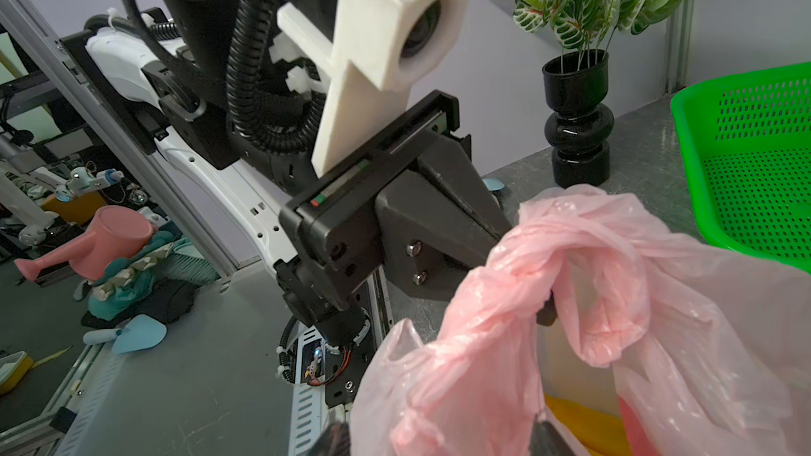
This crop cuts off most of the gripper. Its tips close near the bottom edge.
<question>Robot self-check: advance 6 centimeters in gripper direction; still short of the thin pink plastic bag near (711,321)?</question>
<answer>no</answer>
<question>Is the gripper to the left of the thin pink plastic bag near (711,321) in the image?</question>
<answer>yes</answer>
